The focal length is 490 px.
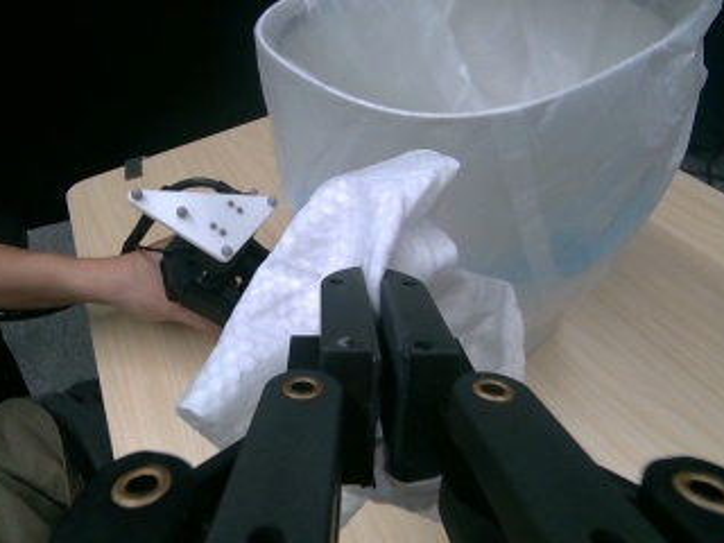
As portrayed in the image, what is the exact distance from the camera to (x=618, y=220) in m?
0.24

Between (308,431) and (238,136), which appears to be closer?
(308,431)

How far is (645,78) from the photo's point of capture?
20.8cm

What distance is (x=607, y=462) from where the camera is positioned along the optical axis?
33.6cm

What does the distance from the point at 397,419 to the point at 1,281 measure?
406 millimetres

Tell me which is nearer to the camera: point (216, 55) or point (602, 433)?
point (602, 433)

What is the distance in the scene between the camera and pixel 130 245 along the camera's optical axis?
38.0 cm

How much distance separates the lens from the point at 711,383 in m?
0.37

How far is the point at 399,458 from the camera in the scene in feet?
0.26

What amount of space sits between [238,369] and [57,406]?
48.2cm

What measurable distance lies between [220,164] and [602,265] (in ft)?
1.50

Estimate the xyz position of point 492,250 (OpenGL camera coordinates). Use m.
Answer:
(0.059, 0.010, -0.231)

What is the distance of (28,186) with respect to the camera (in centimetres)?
116.7

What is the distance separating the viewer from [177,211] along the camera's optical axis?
0.29 meters

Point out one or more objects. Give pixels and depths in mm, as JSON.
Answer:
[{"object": "towel", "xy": [349, 227], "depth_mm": 131}]

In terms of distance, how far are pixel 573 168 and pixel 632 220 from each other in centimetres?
6.7

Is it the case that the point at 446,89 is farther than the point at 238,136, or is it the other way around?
the point at 238,136

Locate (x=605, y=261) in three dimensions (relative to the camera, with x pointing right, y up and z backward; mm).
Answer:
(126, 5, -268)
